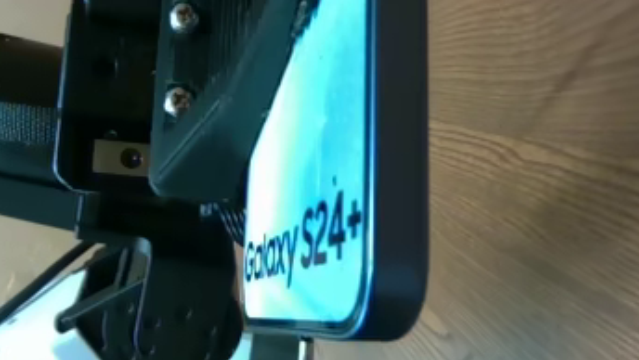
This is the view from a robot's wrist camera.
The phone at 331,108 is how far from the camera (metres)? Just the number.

0.084

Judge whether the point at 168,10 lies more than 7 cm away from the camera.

Yes

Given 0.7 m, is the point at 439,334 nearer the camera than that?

Yes

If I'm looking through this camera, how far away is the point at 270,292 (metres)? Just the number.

0.109

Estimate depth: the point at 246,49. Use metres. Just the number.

0.113

